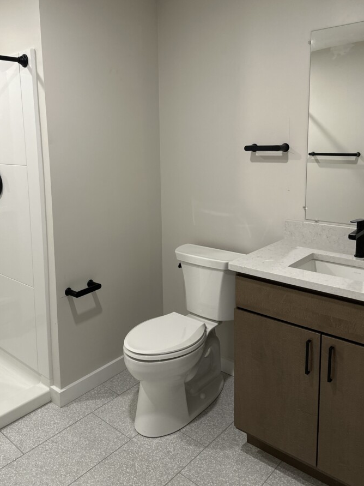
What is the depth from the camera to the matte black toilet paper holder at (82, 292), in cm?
226.5
